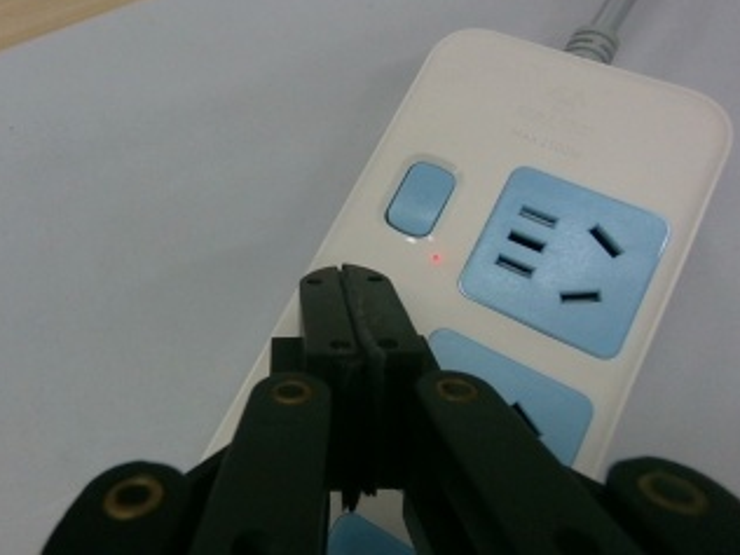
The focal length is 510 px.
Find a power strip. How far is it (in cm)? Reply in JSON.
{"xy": [530, 263], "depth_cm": 10.8}
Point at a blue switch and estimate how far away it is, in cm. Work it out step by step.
Pixel: (420, 195)
Edge pixels: (399, 188), (441, 209)
Size in the image = √((441 - 399)² + (209 - 188)²) = 47 px
Physical size ≈ 1.1 cm
Distance = focal length · physical size / size in the image = 510 · 1.1 / 47 = 11.9 cm
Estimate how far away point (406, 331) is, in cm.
7.9
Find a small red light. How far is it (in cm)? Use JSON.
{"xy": [436, 258], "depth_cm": 11.2}
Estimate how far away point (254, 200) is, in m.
0.158
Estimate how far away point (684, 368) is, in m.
0.123
